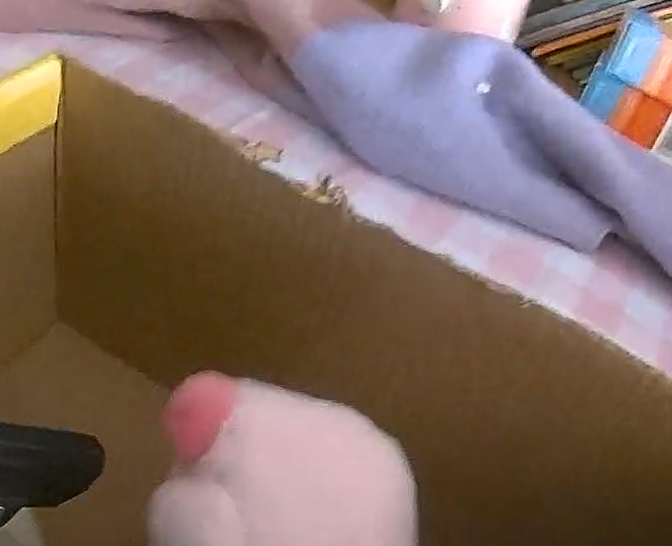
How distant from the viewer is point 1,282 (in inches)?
9.53

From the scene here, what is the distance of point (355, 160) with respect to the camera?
0.43m

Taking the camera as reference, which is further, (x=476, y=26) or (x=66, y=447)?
(x=476, y=26)

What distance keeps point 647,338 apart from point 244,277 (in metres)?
0.25

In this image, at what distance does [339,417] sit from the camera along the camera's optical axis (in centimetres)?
18.8

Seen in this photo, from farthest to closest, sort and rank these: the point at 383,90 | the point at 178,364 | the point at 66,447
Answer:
the point at 383,90 > the point at 178,364 > the point at 66,447

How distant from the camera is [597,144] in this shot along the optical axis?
1.318 ft

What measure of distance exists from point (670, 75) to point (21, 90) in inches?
15.07

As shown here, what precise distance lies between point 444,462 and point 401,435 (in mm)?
15

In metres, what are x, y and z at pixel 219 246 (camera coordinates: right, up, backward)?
(-0.034, 0.008, -0.221)

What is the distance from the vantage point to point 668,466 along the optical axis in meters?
0.18

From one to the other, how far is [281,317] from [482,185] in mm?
218

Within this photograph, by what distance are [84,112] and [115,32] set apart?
302 millimetres

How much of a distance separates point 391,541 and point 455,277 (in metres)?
0.07

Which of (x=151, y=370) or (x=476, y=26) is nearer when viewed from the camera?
(x=151, y=370)

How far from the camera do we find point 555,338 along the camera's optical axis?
179 mm

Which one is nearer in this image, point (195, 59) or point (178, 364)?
point (178, 364)

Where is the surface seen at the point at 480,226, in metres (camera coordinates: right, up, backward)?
(0.080, 0.027, -0.412)

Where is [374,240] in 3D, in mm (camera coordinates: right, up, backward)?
(10, 8, -193)

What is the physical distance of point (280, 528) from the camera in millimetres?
167

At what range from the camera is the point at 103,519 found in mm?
231

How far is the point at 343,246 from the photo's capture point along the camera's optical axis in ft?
0.65

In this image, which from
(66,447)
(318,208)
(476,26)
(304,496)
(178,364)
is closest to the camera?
(66,447)
